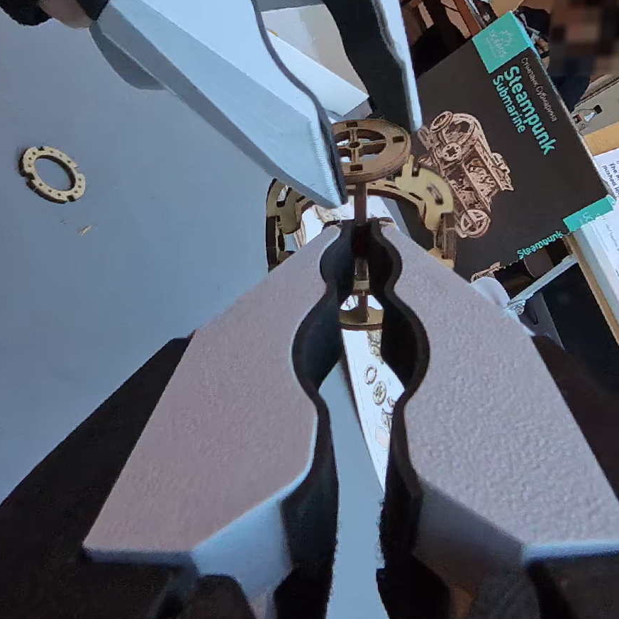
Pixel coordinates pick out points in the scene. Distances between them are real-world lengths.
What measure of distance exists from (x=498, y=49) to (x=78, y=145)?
374 millimetres

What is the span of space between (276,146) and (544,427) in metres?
0.08

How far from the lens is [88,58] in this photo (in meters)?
0.30

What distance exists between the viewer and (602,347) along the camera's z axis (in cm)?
129.1

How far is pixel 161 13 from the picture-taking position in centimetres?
10.6

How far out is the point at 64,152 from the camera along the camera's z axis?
259mm

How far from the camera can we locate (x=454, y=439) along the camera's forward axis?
77 mm

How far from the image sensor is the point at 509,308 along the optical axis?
634 millimetres

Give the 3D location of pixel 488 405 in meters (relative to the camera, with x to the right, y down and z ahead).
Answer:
(0.026, 0.014, 0.081)

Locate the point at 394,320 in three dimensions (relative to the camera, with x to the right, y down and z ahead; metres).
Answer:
(0.016, 0.002, 0.102)

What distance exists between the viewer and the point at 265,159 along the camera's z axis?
0.13 m

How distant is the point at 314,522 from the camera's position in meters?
0.08

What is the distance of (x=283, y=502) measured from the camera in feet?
0.23

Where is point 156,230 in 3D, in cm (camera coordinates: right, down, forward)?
(-7.2, -3.9, 28.2)
